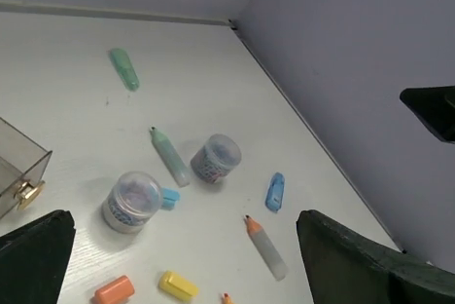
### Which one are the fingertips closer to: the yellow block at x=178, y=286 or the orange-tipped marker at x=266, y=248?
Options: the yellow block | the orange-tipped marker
the yellow block

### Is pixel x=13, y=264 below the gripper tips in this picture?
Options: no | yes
yes

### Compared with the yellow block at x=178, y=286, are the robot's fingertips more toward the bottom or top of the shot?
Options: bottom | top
top

